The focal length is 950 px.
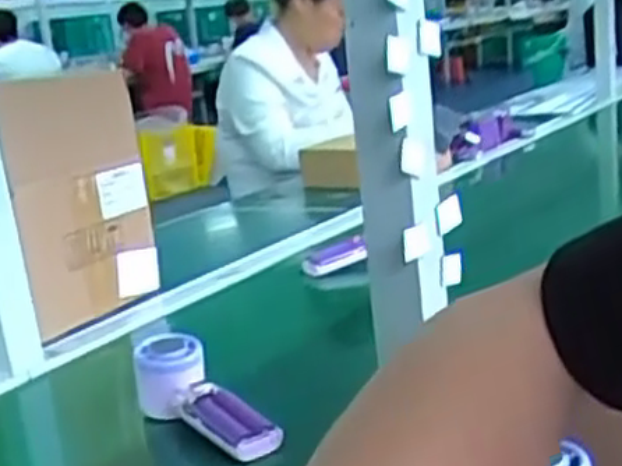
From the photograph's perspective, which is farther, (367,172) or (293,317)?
(293,317)

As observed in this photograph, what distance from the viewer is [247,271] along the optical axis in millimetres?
1209

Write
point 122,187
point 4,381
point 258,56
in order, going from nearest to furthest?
point 4,381
point 122,187
point 258,56

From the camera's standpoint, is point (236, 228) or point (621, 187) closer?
point (236, 228)

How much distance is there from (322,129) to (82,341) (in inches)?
48.58

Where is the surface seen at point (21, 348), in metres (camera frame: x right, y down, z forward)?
(-0.284, 0.113, 0.941)

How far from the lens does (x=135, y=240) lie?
1113mm

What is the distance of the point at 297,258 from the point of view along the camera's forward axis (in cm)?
121.9

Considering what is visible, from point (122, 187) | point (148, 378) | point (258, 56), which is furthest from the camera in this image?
point (258, 56)

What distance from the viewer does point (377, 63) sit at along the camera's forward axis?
0.597 meters

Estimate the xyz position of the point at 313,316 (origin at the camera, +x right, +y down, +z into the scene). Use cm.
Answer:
(0.3, 9.8, 111.3)

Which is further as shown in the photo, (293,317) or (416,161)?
(293,317)

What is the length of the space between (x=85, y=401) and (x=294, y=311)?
0.288 m

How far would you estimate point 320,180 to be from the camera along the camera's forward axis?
1.818 metres

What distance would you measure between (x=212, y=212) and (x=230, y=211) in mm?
32

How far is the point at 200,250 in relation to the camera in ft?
5.267

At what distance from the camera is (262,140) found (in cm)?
211.6

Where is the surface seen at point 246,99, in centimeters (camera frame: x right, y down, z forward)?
(-14.2, -29.4, 212.1)

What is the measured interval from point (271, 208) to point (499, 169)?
1.688 ft

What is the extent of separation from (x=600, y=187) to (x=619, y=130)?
0.196m

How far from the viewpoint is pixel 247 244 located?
65.66 inches

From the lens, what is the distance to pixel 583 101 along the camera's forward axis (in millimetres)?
2471

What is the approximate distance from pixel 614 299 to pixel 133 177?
840 millimetres
